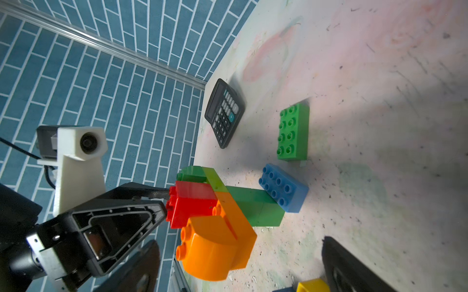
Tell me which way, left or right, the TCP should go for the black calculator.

Left.

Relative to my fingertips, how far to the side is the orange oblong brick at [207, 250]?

Left by 21 millimeters.

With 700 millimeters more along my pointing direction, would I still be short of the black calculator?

No.

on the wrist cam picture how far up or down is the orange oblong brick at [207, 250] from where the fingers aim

Down by 20 millimeters.

